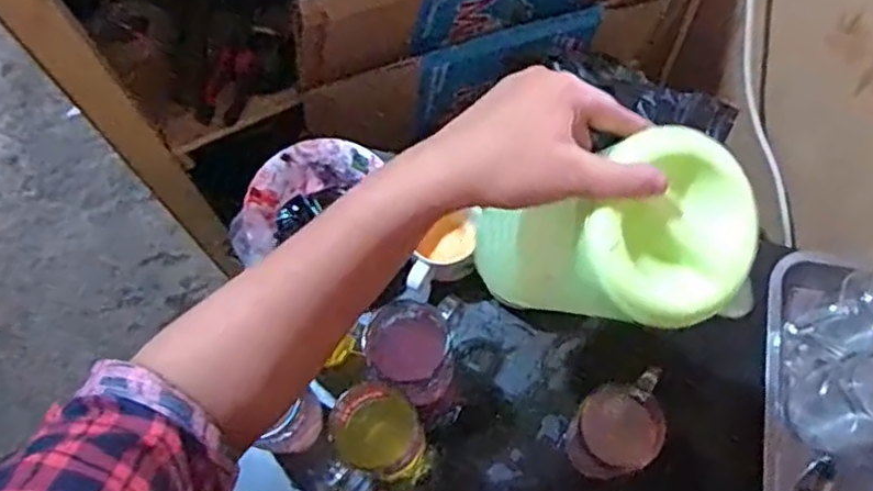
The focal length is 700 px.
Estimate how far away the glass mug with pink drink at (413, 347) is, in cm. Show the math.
Edge pixels: (417, 302), (418, 408)
Actual size ~ 10.0 cm
Apparent size = sqrt((418 - 417)**2 + (408 - 302)**2) = 106 px
Depth = focal length * actual size / apparent size = 700 * 10.0 / 106 = 66.0 cm
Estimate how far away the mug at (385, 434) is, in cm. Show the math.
Edge pixels: (380, 383), (380, 482)
Actual size ~ 9.2 cm
Apparent size = 482 - 383 = 99 px
Depth = focal length * actual size / apparent size = 700 * 9.2 / 99 = 65.1 cm
